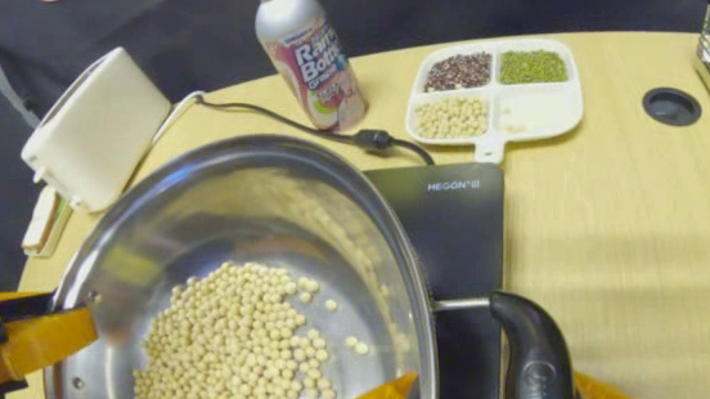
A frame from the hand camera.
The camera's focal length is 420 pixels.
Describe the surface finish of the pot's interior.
Smooth, shiny, reflective metal
In this picture, how far from the camera is the spot at pixel (x=295, y=64)? (Unit: centimeters) Roughly is fine. Leave out the unit.
36
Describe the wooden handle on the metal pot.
The pot's handle isn't wooden; it is black and looks like plastic, joined to the pot by a metal rod.
Of the two, the spot at pixel (x=544, y=227) and the spot at pixel (x=461, y=254), which is closest to the camera?
spot at pixel (x=461, y=254)
Work out how far the spot at pixel (x=543, y=70) is from the camera's viewpoint. (Unit: centimeters) Roughly is fine. Leave out the unit.
35
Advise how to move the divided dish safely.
Keep it level and lift it gently with support underneath so the beans don't spill or mix.
Tell me the depth offset from the black induction cooktop seen at (x=462, y=216) to the spot at pixel (x=427, y=139). (Unit: centimeters) Roughly is fine. Leave out the unit.
10
